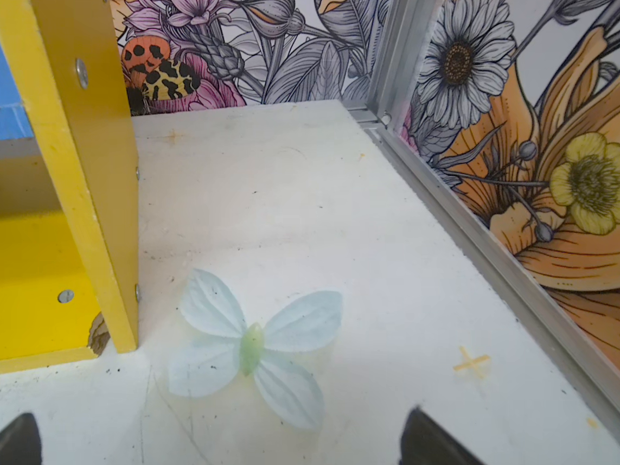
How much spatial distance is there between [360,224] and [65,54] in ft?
0.77

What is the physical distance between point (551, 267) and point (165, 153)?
0.34 m

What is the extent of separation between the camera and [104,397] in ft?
0.57

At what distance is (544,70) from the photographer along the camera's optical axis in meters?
0.33

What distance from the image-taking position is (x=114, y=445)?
0.16 meters

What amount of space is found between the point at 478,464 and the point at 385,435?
4.96 inches

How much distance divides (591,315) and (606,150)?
11.0cm

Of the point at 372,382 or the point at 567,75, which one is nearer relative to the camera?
the point at 372,382

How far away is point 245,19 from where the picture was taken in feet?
1.27

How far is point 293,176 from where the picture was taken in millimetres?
336

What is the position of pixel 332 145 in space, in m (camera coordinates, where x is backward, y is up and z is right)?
(-0.380, 0.081, 0.018)

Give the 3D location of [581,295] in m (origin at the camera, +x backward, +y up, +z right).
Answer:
(-0.326, -0.042, 0.191)

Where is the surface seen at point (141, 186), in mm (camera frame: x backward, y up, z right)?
(-293, 37, -148)

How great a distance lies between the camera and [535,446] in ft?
0.69

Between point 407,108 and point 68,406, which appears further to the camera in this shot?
point 407,108

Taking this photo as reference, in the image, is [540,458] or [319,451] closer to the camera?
[319,451]

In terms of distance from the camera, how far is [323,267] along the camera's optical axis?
0.27 meters

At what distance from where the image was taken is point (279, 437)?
0.18 m

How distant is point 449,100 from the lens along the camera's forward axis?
1.399 feet

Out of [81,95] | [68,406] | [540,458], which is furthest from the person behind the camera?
[540,458]

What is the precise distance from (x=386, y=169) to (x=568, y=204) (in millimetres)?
129

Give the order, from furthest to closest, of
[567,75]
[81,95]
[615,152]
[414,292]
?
[567,75] > [615,152] > [414,292] > [81,95]

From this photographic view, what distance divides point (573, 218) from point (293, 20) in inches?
12.08
